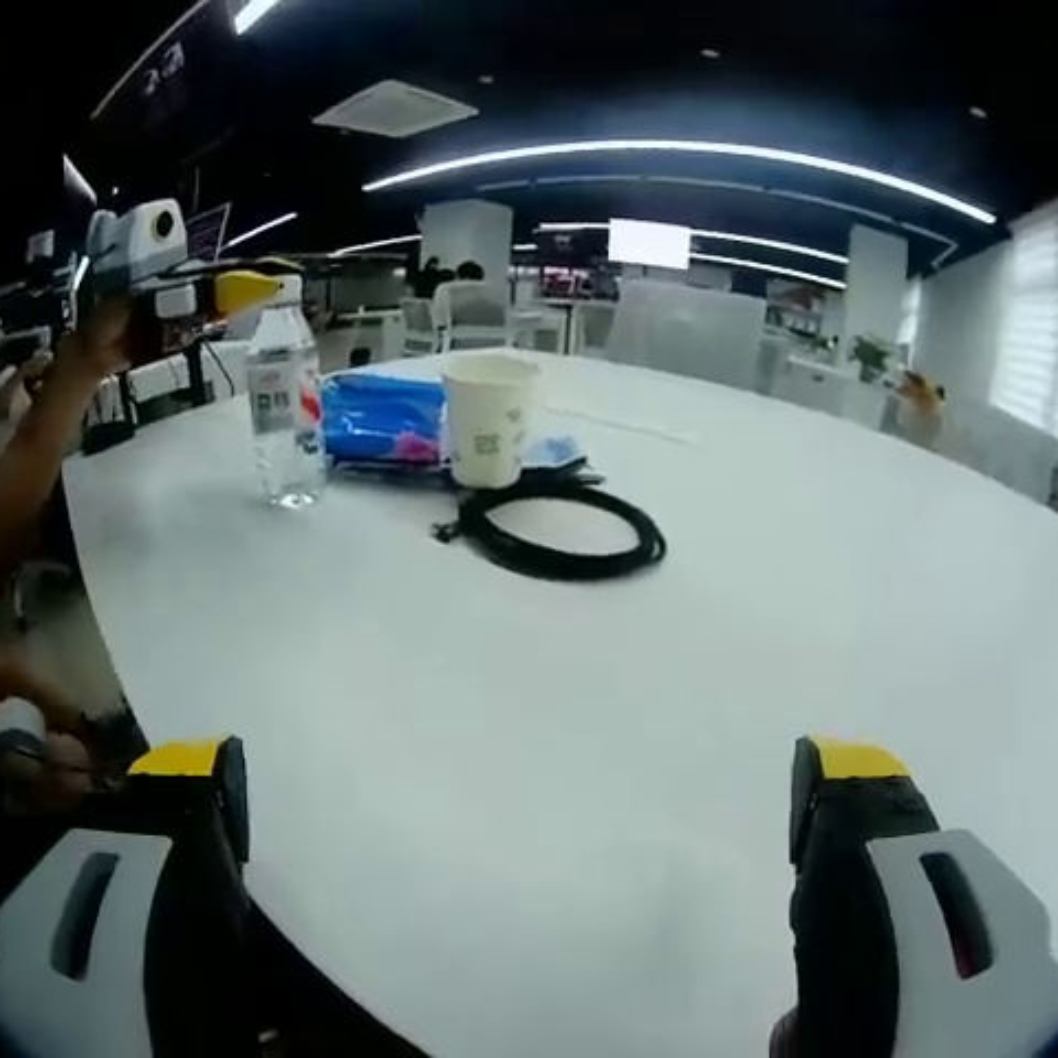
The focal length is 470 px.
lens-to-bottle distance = 298 millimetres.
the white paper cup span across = 54 millimetres.
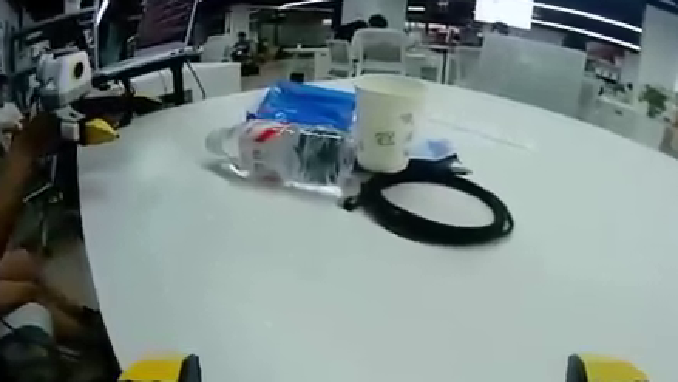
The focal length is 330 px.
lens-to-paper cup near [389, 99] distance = 272 millimetres.
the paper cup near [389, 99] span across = 56 millimetres.
